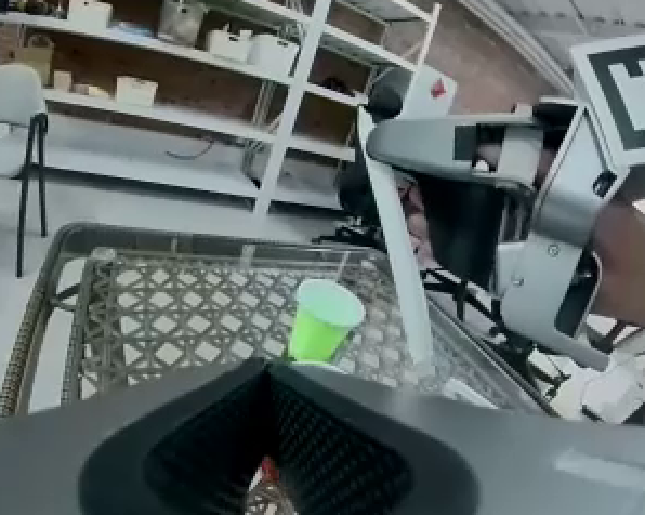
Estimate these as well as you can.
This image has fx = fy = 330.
Q: The point at column 314, row 180 is how far from the camera?
(A) 6224 millimetres (B) 3164 millimetres
A: B
Q: Is the point at column 431, row 124 more than 70 millimetres from where the picture was taken?
(A) Yes (B) No
A: A
Q: How far is the point at column 349, row 329 from me, looking through this camera?
(A) 201 millimetres (B) 344 millimetres
A: B
Q: Find the depth of the point at column 340, row 258.
(A) 654 millimetres (B) 350 millimetres
A: A
Q: Distance from the point at column 349, row 329 to the point at column 360, row 27?
(A) 5620 millimetres (B) 3099 millimetres
A: B
Q: Range to the point at column 20, row 213?
(A) 416 millimetres (B) 904 millimetres
A: B
Q: the point at column 111, row 347 or the point at column 360, row 27 nearer to camera
(A) the point at column 360, row 27 (B) the point at column 111, row 347
A: B
